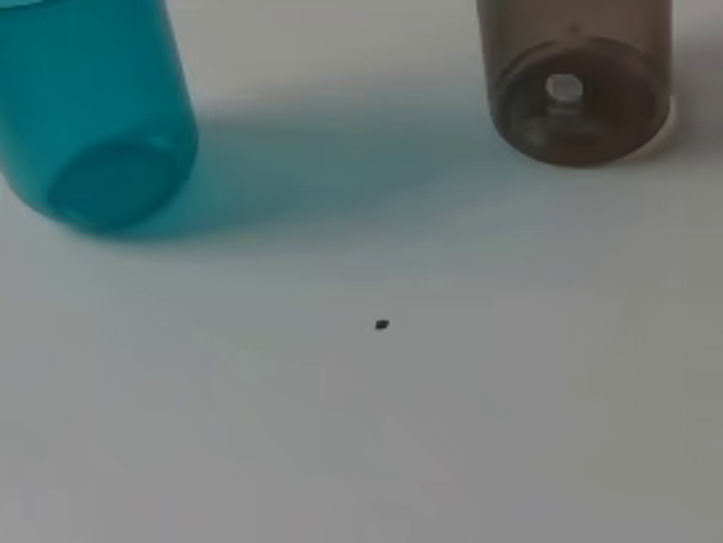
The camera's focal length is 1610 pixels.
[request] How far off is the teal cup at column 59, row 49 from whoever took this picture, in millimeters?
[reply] The depth is 476 mm.
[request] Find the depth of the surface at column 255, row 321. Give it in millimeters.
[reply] Somewhere near 504 mm.
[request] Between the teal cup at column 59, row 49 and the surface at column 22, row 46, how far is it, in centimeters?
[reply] About 1.0 cm.
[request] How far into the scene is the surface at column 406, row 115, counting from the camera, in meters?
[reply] That's 0.563 m.
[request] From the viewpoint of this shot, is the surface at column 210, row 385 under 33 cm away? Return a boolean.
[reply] false
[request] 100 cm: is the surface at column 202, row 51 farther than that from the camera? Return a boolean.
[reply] false
